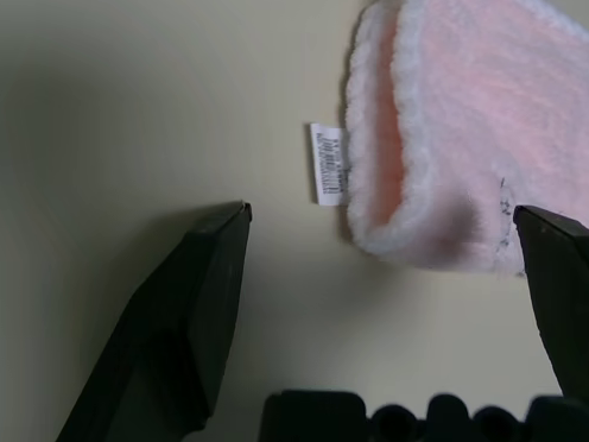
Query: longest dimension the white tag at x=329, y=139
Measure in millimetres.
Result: about 25 millimetres
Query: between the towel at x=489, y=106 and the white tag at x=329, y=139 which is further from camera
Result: the towel
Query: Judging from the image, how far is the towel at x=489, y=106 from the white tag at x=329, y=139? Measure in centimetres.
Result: about 7.0 centimetres
